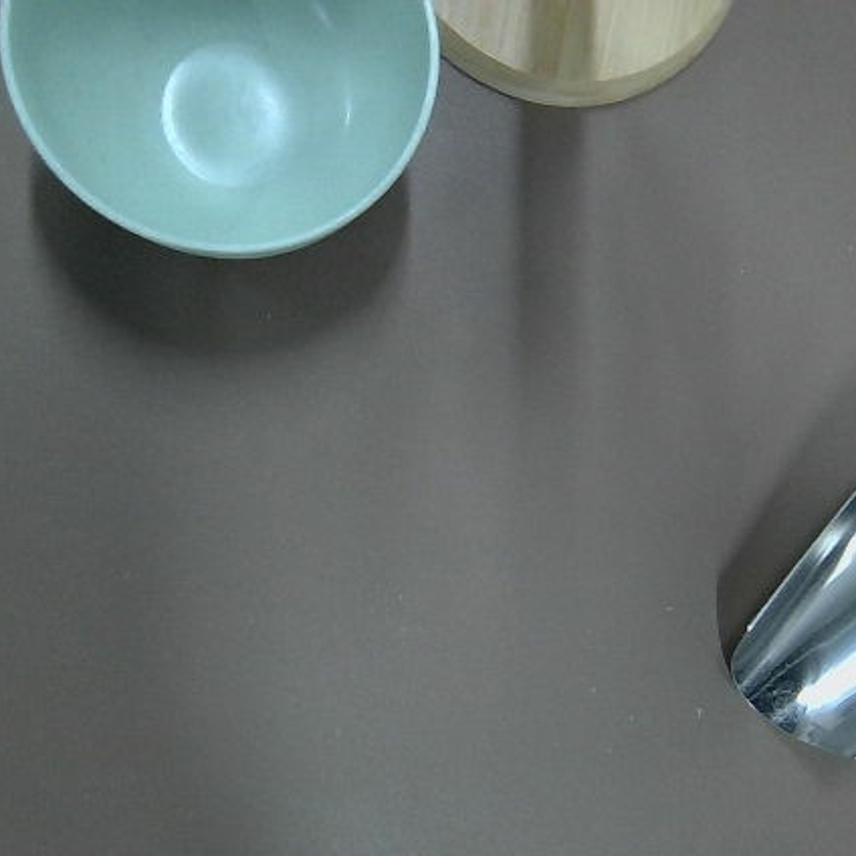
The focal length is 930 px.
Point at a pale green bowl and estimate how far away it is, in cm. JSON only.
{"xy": [221, 126], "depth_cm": 33.7}
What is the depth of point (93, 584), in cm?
33.5
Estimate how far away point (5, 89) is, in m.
0.335
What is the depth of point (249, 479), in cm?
34.3
